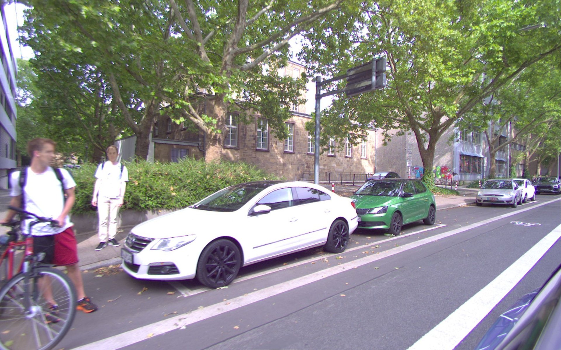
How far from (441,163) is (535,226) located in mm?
30147

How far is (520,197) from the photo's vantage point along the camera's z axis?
1521 centimetres

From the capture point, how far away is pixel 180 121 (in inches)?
343

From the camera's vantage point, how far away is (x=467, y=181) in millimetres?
35820

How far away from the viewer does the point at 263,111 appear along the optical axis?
24034 millimetres

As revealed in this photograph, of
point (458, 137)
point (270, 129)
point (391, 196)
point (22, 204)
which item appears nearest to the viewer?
point (22, 204)

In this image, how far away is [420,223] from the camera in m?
9.23

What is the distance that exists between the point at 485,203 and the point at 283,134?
15596 millimetres

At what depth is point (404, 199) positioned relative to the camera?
7.79 meters

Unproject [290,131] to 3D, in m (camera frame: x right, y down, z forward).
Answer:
(1.48, -4.16, 31.56)

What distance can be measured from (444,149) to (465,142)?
2.58 metres

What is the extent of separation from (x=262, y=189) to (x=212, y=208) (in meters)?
0.88

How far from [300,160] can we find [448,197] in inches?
658

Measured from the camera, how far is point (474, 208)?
13711mm

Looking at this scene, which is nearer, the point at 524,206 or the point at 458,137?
the point at 524,206

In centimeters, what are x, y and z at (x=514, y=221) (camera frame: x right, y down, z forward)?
(770, 155, 939)

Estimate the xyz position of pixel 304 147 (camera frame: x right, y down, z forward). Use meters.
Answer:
(3.09, -2.61, 32.61)

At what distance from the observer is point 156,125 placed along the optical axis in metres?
33.7

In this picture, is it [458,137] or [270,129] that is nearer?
[270,129]

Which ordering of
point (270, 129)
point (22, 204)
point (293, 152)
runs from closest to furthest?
point (22, 204) → point (270, 129) → point (293, 152)

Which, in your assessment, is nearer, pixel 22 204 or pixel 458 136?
pixel 22 204

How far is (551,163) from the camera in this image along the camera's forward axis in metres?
61.0

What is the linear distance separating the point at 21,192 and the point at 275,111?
18.9 meters
